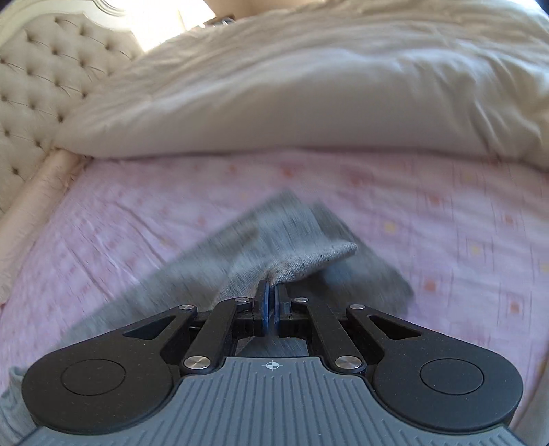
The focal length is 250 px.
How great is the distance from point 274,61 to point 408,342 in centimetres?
43.0

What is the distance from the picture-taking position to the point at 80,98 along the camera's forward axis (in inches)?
33.12

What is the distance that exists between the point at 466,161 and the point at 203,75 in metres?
0.547

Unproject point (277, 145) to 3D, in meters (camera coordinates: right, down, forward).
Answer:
(0.007, -0.112, 0.322)

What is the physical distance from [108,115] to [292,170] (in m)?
0.647

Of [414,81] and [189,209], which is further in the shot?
[189,209]

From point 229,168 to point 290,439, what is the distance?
34.0 cm

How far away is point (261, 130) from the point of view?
1.044 feet

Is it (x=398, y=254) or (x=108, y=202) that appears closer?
(x=398, y=254)

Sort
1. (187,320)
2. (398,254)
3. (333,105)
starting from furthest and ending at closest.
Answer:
1. (333,105)
2. (398,254)
3. (187,320)

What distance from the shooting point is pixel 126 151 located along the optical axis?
49.8 cm

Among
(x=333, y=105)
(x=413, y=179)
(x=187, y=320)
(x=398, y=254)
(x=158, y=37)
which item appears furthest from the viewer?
(x=158, y=37)

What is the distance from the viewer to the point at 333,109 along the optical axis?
0.850 ft

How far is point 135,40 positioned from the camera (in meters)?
0.972

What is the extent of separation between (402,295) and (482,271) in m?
0.080

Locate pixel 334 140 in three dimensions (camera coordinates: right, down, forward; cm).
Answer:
(7.2, -10.6, 27.9)

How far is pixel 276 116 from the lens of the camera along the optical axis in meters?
0.298

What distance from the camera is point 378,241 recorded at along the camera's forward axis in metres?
0.208

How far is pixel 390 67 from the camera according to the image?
0.726 ft

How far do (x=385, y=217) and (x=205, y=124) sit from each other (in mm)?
287

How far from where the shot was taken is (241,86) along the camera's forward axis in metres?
0.328

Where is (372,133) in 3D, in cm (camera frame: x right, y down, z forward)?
(10.9, -10.7, 25.1)

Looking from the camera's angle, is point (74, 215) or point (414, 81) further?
point (74, 215)
